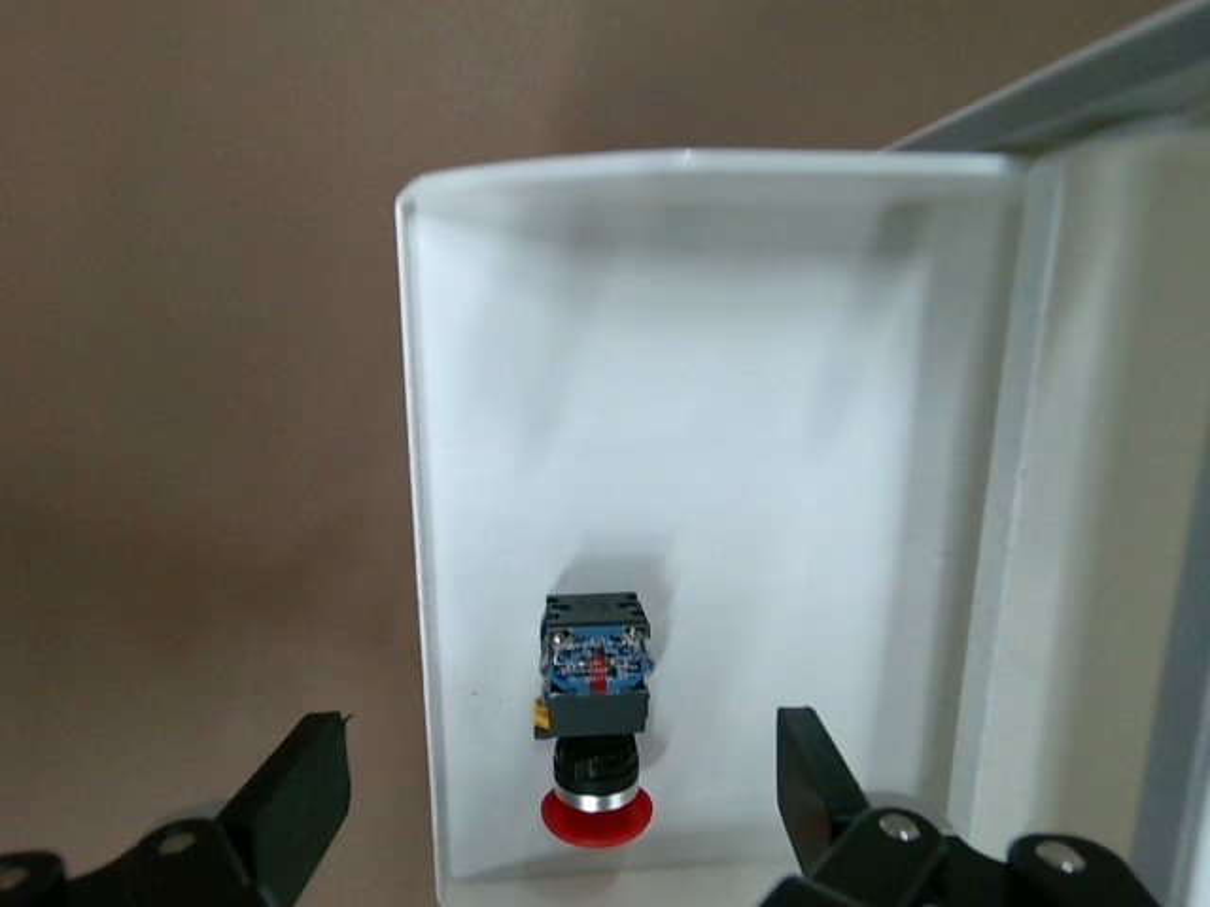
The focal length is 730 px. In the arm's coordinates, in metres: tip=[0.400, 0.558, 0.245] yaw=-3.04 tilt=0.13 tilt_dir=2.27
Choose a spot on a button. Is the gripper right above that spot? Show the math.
Button: at (598, 726)
Where the gripper would land: (554, 563)
Gap right in the picture: about 0.012 m
Gap up in the picture: about -0.046 m
Picture right, in the arm's axes = (cos(yaw), sin(yaw)) = (cos(-3.04), sin(-3.04)) = (-0.995, -0.101)
Picture up, in the arm's axes = (-sin(yaw), cos(yaw)) = (0.101, -0.995)
Move = gap right * picture right + gap up * picture up = 0.012 * (-0.995, -0.101) + (-0.046) * (0.101, -0.995) = (-0.017, 0.045) m
Goal = tip + move = (0.400, 0.558) + (-0.017, 0.045) = (0.383, 0.603) m
Distance to move = sqrt((-0.017)^2 + 0.045^2) = 0.048 m
Lined up (within 0.02 m)? 0.048 >= 0.02, so no
